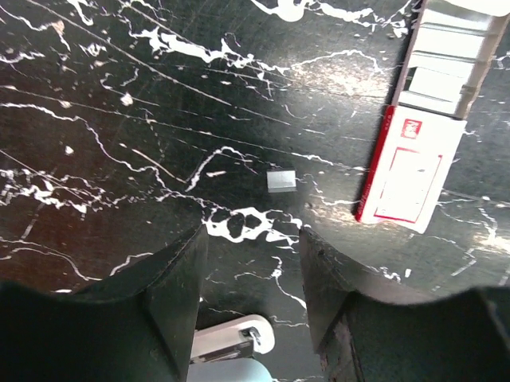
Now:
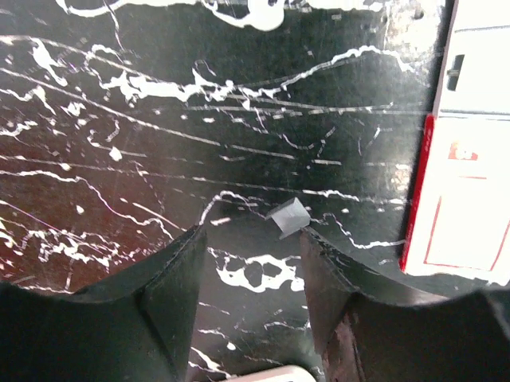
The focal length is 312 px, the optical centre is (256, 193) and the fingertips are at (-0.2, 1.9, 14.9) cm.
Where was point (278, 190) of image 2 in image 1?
[272, 151]
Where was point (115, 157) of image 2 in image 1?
[126, 102]
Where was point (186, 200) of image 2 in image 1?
[187, 151]
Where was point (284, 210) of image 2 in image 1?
[276, 174]
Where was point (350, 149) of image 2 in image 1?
[332, 123]
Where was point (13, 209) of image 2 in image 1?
out of view
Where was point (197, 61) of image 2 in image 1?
[227, 33]
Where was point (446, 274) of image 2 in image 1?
[387, 223]
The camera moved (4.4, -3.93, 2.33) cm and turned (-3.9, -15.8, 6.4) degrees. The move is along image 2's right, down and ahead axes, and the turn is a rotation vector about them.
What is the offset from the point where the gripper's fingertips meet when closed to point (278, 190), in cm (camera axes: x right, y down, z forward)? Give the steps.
Match in image 1: (272, 151)
Lens distortion: small
Corrected for the turn = (272, 151) rotated by (3.9, 15.8, -6.4) degrees = (356, 120)
Disparity in x = 356 - 278 = 78 px
Pixels from centre = 356 - 256 = 100 px
Depth = (focal length * move right - pixels from centre * move ahead) / disparity = (312 * 4.4 - 100 * 2.33) / 78 = (1372.8 - 233) / 78 = 1139.8 / 78 = 14.6 cm
Right of the camera = (x - centre x) * depth / focal length = (278 - 256) * 14.6 / 312 = 1.0 cm
Down from the camera = (y - centre y) * depth / focal length = (190 - 193) * 14.6 / 312 = -0.1 cm
From the fingertips = (right, down, depth) - fingertips = (1.0, -0.1, 14.6) - (-0.2, 1.9, 14.9) = (1.2, -2.0, -0.3) cm
Would the fingertips close on that exact spot? maybe
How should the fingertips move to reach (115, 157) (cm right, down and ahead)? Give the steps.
Match in image 1: (126, 102)
Lens distortion: small
Corrected for the turn = (126, 102) rotated by (3.9, 15.8, -6.4) degrees = (207, 96)
Disparity in x = 207 - 115 = 92 px
Pixels from centre = 207 - 256 = -49 px
Depth = (focal length * move right - pixels from centre * move ahead) / disparity = (312 * 4.4 - (-49) * 2.33) / 92 = (1372.8 - (-114.17)) / 92 = 1486.97 / 92 = 16.2 cm
Right of the camera = (x - centre x) * depth / focal length = (115 - 256) * 16.2 / 312 = -7.3 cm
Down from the camera = (y - centre y) * depth / focal length = (157 - 193) * 16.2 / 312 = -1.9 cm
From the fingertips = (right, down, depth) - fingertips = (-7.3, -1.9, 16.2) - (-0.2, 1.9, 14.9) = (-7.1, -3.8, 1.3) cm
Would the fingertips close on that exact spot? no
